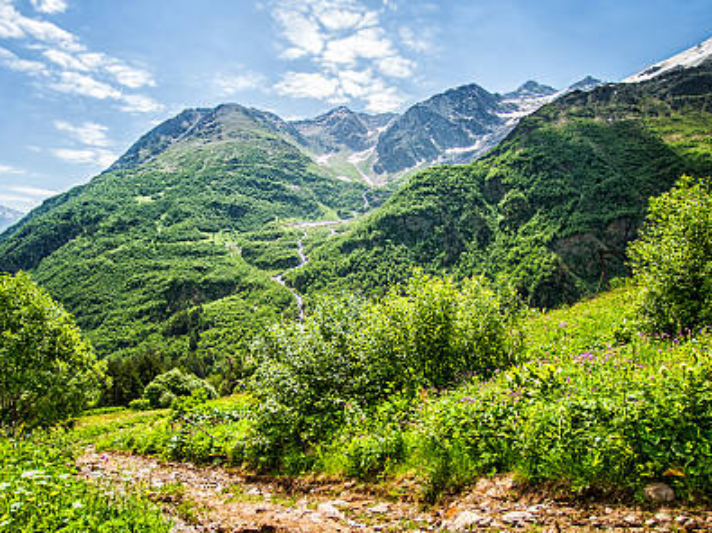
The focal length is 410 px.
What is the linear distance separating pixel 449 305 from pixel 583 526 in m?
7.83

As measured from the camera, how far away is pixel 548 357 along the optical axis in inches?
513

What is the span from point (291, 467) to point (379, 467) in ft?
8.50

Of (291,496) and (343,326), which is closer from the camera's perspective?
(291,496)

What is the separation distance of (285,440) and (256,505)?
8.20ft

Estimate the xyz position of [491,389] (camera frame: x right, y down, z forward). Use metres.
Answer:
(2.80, 2.69, 8.98)

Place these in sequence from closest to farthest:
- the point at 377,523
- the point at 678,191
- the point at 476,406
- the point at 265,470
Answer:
the point at 377,523
the point at 476,406
the point at 265,470
the point at 678,191

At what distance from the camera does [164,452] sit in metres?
12.7

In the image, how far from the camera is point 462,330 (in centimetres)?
1293

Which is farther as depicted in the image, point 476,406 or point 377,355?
point 377,355

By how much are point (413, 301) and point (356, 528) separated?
24.5 feet

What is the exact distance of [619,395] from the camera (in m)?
6.99

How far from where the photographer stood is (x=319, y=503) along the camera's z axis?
795cm

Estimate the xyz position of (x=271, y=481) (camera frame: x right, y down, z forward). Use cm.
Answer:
(-214, 537, 967)

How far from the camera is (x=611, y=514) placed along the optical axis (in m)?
5.78

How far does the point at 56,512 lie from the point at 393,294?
10.6 meters

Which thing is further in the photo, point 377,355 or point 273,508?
point 377,355

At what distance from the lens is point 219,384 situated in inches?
2990

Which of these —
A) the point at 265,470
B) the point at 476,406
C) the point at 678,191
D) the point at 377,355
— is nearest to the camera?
the point at 476,406

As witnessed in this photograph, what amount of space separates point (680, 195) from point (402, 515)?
18378 millimetres

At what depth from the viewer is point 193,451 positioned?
12082 millimetres

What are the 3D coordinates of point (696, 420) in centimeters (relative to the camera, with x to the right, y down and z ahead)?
(472, 222, 621)

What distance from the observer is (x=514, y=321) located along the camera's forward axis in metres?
14.0
